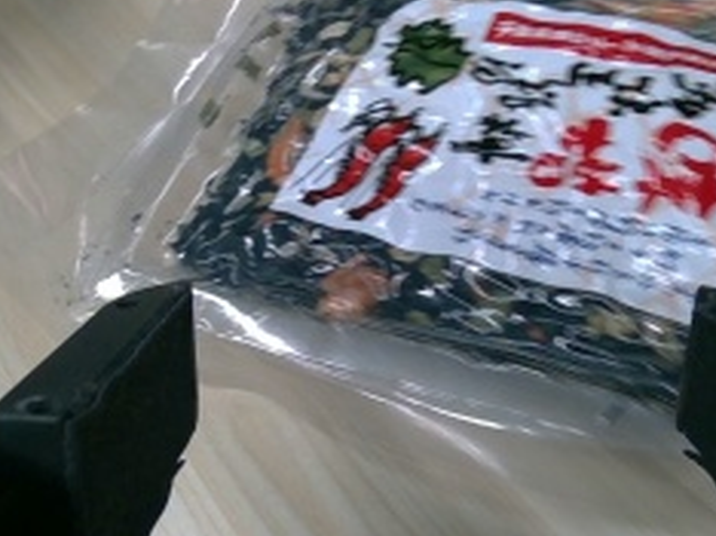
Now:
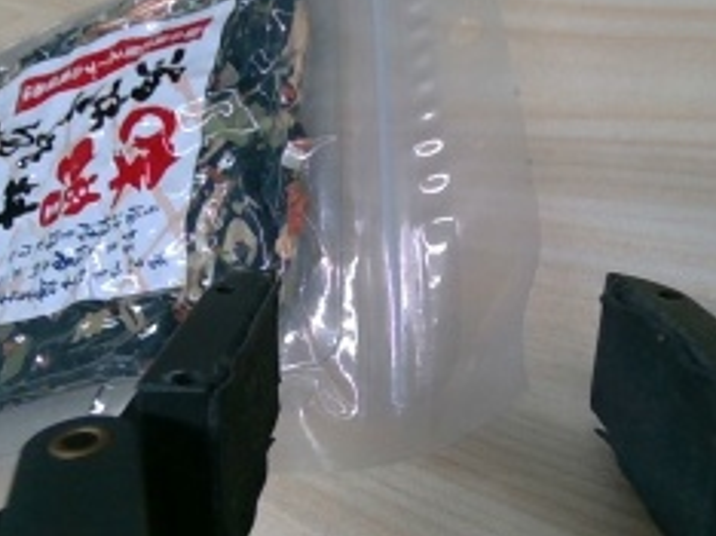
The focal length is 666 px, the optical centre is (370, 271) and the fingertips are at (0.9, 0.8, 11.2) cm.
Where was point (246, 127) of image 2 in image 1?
out of view
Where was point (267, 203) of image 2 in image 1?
out of view
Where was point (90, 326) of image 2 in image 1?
[600, 324]
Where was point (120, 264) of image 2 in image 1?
[654, 280]
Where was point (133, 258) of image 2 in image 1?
[674, 282]
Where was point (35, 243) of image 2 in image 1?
[525, 197]
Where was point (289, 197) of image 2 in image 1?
out of view
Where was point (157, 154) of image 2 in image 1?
[707, 185]
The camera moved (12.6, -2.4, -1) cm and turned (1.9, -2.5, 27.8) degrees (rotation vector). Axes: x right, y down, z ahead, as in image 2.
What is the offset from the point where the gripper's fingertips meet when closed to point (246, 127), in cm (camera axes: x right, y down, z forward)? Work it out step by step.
Match in image 1: out of view, so can't triangulate
Estimated depth ≈ 16.3 cm
Right of the camera = (x - centre x) × depth / focal length = (246 - 370) × 16.3 / 666 = -3.0 cm
Down from the camera = (y - centre y) × depth / focal length = (127 - 271) × 16.3 / 666 = -3.5 cm
From the fingertips = (right, down, depth) - fingertips = (-3.0, -3.5, 16.3) - (0.9, 0.8, 11.2) = (-3.9, -4.3, 5.1) cm
Is that point where the fingertips would close? no
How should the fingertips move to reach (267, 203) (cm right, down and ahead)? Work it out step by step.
Match in image 1: out of view, so can't triangulate
Estimated depth ≈ 15.0 cm
Right of the camera = (x - centre x) × depth / focal length = (267 - 370) × 15.0 / 666 = -2.3 cm
Down from the camera = (y - centre y) × depth / focal length = (203 - 271) × 15.0 / 666 = -1.5 cm
From the fingertips = (right, down, depth) - fingertips = (-2.3, -1.5, 15.0) - (0.9, 0.8, 11.2) = (-3.2, -2.3, 3.8) cm
Is that point where the fingertips would close? no
